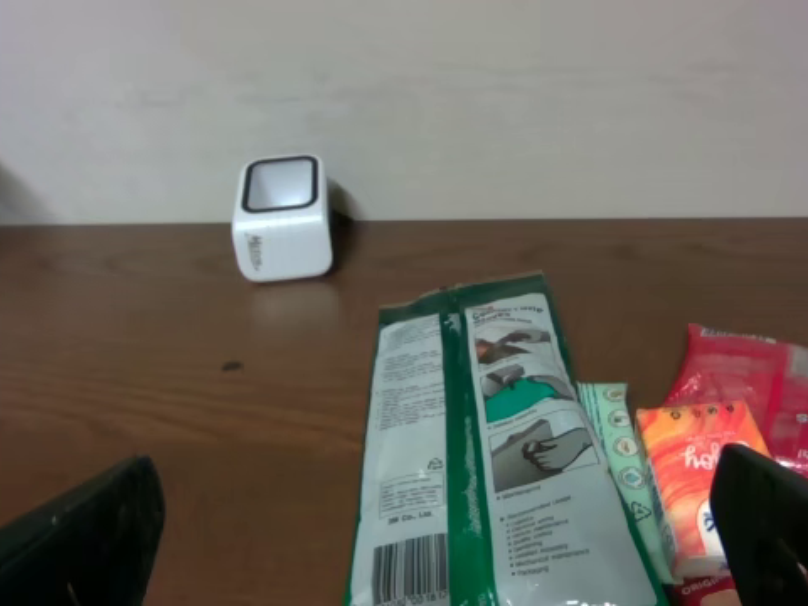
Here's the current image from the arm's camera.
Determine the left-right offset of the red pack at (805, 393) from the fingertips.
[a] left by 202 millimeters [b] right by 202 millimeters
Answer: b
whats the distance to the orange snack packet at (685, 431) from the gripper fingers
[a] 391 millimeters [b] 204 millimeters [c] 106 millimeters
Answer: b
How far is the red pack at (805, 393) from me, looking through this camera?
[a] 70 millimeters [b] 291 millimeters [c] 143 millimeters [d] 35 millimeters
Answer: b
